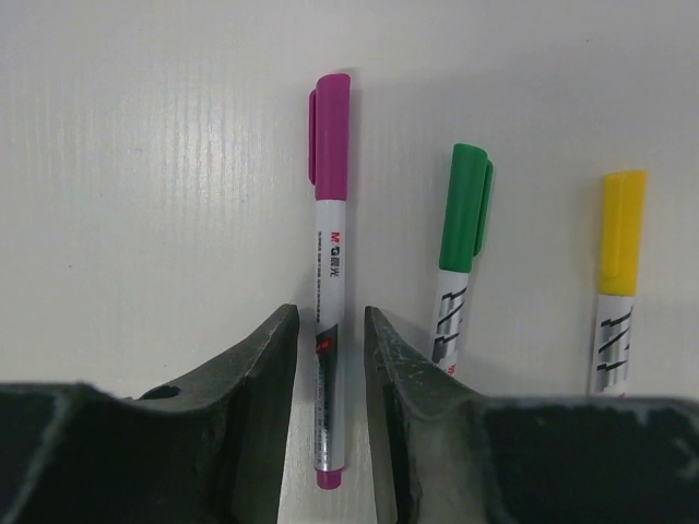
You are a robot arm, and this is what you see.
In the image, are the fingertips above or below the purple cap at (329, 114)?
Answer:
Below.
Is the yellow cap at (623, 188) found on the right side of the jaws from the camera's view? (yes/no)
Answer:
Yes.
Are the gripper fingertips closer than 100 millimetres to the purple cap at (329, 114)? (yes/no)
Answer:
Yes.
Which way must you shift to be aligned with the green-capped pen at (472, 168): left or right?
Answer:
Right.
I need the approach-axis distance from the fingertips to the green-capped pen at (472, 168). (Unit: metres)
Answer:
0.032 metres.
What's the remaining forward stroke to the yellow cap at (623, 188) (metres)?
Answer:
0.025 metres.
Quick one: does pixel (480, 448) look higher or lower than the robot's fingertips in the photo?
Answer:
Lower.
